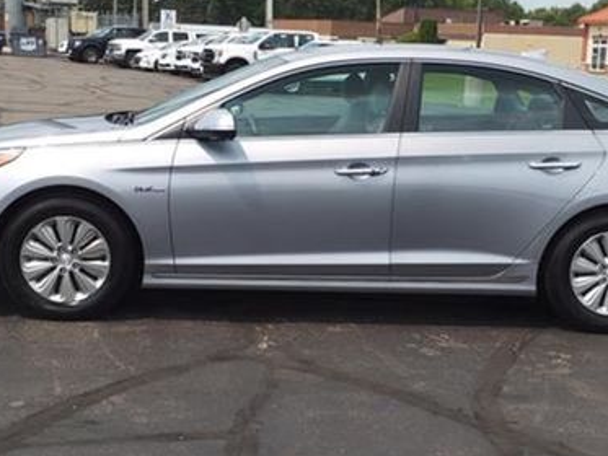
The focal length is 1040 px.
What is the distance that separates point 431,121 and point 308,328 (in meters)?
1.37

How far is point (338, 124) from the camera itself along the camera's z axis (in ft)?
19.4

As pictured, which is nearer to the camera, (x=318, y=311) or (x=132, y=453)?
(x=132, y=453)

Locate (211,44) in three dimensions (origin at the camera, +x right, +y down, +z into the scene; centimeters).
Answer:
(-331, -655, 3693)

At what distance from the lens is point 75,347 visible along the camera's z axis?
5461 millimetres

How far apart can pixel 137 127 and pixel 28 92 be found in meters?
20.9

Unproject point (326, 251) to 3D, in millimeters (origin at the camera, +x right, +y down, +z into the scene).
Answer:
(129, 133, 5837)

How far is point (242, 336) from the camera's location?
572 cm

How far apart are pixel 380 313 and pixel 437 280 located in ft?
1.72

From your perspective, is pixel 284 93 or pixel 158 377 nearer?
pixel 158 377

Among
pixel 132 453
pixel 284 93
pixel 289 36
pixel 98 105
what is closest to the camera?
pixel 132 453

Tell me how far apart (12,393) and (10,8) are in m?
58.6

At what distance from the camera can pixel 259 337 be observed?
18.7ft

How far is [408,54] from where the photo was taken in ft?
19.8

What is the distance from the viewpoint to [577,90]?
238 inches

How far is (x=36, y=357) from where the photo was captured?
17.4ft

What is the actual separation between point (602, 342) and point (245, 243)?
6.92ft

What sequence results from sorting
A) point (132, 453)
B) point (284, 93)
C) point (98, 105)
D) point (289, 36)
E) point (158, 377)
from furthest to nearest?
point (289, 36) → point (98, 105) → point (284, 93) → point (158, 377) → point (132, 453)

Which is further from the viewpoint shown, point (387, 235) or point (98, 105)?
point (98, 105)

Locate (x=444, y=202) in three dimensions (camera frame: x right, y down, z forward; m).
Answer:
(0.79, -0.14, 5.80)

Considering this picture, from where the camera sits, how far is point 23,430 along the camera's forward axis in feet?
14.3

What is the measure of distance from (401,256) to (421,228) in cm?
19

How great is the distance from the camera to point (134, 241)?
19.2 feet
